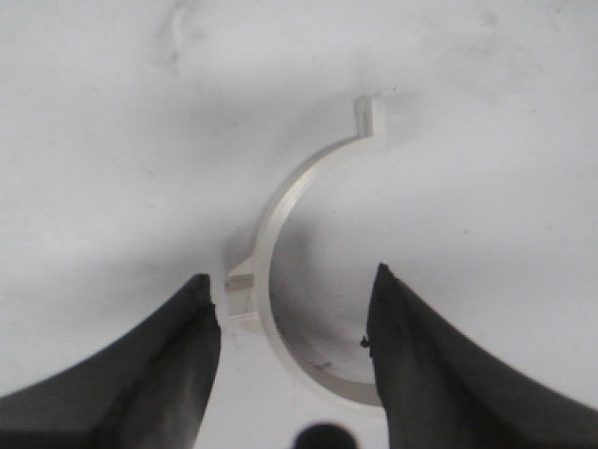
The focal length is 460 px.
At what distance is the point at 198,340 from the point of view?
102 mm

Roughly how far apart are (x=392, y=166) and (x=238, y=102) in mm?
71

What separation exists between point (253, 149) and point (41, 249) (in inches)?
3.63

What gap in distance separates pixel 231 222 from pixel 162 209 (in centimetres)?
2.8

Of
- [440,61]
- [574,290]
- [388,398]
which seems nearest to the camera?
[388,398]

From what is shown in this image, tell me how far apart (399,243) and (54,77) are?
0.154 meters

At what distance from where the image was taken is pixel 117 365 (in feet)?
0.252

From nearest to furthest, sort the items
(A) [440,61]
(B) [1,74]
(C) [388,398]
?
(C) [388,398], (B) [1,74], (A) [440,61]

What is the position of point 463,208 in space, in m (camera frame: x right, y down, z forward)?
(0.074, 0.002, 0.206)

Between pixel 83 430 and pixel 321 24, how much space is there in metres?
0.168

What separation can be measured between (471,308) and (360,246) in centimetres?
6.1

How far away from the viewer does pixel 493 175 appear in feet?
0.677

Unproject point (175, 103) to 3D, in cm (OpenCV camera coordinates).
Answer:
(-4.9, -4.0, 18.2)

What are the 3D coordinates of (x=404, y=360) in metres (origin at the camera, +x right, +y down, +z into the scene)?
(0.022, 0.034, 0.099)

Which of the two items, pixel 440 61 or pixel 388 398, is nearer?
pixel 388 398

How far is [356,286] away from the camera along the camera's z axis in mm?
202

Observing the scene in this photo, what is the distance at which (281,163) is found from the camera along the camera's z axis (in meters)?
0.192

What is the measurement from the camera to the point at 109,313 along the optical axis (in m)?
0.189

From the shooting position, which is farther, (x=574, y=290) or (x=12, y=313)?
(x=574, y=290)

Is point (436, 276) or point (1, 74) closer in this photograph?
point (1, 74)

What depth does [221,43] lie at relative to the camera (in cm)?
18.2

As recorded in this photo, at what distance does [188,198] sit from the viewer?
188mm

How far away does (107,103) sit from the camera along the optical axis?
17.8cm
